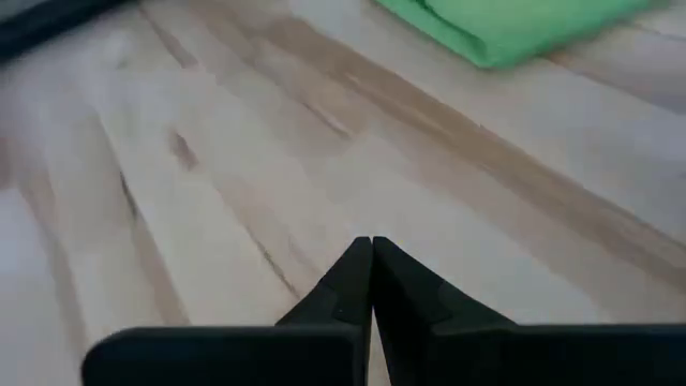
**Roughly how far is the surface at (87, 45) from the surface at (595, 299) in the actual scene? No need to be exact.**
47 centimeters.

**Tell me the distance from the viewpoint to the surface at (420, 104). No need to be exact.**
21 centimeters.

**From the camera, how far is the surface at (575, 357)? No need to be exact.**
4 centimeters.

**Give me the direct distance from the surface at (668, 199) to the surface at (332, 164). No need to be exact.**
16 centimeters.

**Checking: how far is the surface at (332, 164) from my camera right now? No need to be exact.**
20 centimeters.

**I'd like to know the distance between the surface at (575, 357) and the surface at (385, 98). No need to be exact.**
20 centimeters.

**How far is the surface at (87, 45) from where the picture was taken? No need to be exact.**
36 centimeters.

